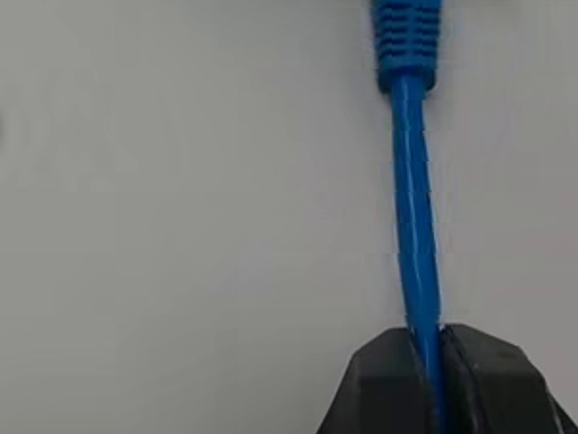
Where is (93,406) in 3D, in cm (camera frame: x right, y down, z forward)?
(-2.5, 2.4, 9.6)

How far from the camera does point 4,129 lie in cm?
11.5

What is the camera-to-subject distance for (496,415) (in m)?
0.069

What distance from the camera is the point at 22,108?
11.7cm

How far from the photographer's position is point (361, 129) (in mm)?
123

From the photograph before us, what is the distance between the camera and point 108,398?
0.317 feet

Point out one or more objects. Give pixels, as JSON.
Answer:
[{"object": "blue Ethernet cable", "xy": [415, 237]}]

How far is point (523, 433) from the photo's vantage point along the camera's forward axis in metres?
0.067

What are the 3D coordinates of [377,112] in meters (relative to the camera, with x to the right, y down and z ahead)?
(0.015, -0.017, 0.126)

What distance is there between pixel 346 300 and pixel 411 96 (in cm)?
3.5

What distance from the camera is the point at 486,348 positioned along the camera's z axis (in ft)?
0.273

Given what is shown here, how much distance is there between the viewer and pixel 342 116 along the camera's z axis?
0.124 meters
